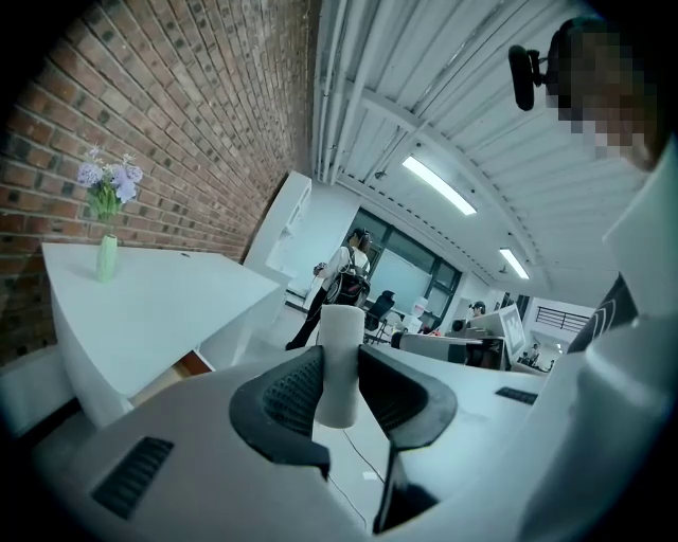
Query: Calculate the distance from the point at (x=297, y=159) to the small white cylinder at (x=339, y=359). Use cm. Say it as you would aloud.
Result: two hundred thirty-five centimetres
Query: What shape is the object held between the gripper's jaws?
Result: It is an upright cylinder.
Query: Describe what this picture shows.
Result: A fisheye view of an office-like room with a brick wall, where black gripper jaws hold a pale object near a white table with a vase of flowers, and people and desks are in the background.
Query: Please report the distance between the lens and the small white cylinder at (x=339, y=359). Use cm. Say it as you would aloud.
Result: ten centimetres
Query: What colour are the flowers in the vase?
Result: Light purple
